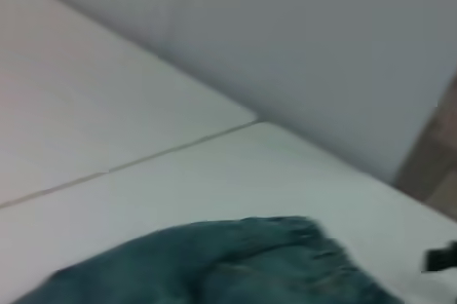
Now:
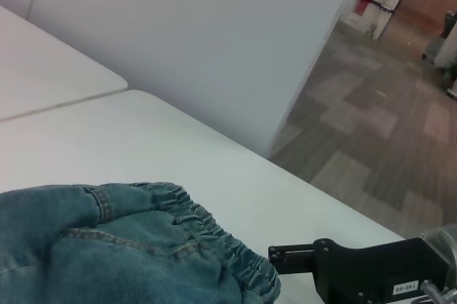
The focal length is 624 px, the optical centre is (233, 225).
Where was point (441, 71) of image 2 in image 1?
out of view
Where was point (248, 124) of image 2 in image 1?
[373, 152]
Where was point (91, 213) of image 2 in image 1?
[236, 249]
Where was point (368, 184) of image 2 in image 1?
out of view
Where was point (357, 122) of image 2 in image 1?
out of view
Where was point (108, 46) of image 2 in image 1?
[235, 80]
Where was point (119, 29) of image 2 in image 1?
[247, 63]
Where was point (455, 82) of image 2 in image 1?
out of view
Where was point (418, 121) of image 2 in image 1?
out of view
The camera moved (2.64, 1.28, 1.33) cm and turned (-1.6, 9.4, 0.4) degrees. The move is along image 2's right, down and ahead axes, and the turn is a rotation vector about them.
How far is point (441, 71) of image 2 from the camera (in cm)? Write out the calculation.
Same point in image 1: out of view, so can't triangulate
Depth ≈ 616.3 cm
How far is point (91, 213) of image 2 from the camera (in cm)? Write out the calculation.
Same point in image 1: (236, 249)
Lens distortion: small
Corrected for the turn = (236, 249) rotated by (1.6, -9.4, -0.4) degrees = (133, 232)
Parallax in x = 133 − 91 = 42 px
Pixels from centre = 133 − 233 = -100 px
Depth = (focal length × move right − pixels from centre × move ahead) ÷ parallax = (624 × 2.64 − (-100) × 1.33) ÷ 42 = (1647.36 − (-133)) ÷ 42 = 1780.36 ÷ 42 = 42.4 cm
